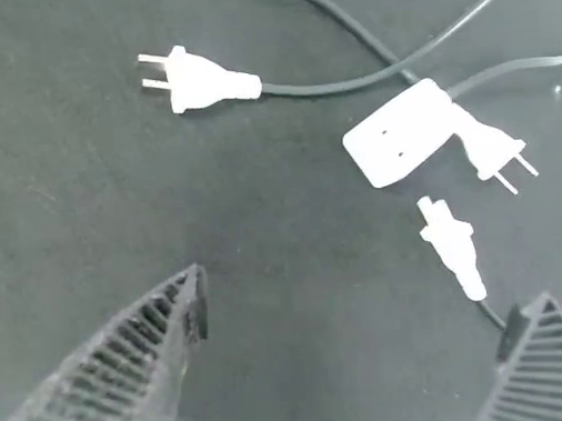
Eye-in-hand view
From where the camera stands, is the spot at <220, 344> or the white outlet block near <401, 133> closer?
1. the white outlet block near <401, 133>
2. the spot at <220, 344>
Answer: 2. the spot at <220, 344>
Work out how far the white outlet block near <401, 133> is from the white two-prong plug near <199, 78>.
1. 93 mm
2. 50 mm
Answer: 1. 93 mm
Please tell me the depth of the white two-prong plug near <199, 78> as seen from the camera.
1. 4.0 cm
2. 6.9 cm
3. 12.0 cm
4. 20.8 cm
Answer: 4. 20.8 cm
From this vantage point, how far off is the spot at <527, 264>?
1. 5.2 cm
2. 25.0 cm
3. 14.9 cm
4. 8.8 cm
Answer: 2. 25.0 cm
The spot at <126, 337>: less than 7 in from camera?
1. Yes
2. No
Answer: 1. Yes
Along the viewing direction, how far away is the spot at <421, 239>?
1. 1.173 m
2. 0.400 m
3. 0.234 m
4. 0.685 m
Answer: 3. 0.234 m
